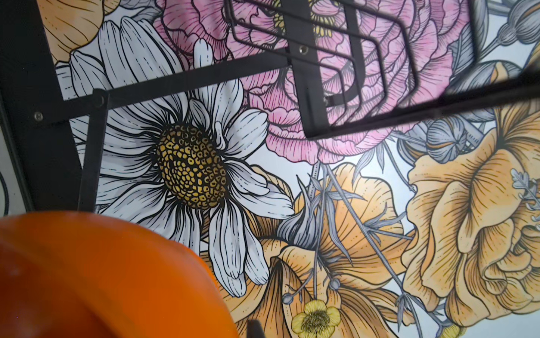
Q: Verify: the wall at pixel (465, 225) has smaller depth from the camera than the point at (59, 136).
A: No
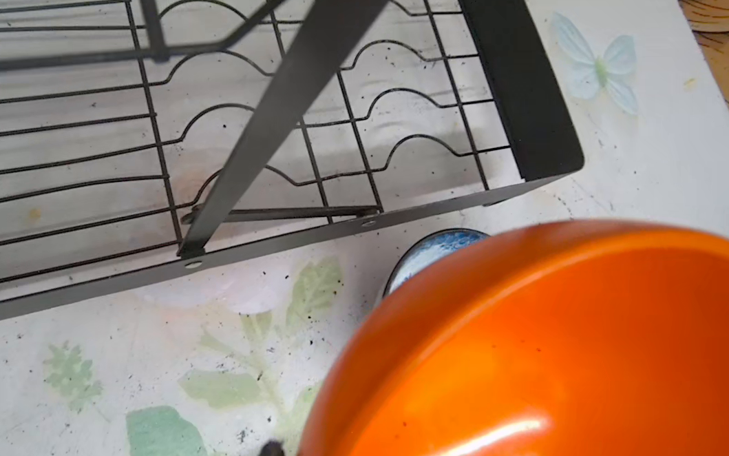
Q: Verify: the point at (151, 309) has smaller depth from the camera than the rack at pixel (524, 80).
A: Yes
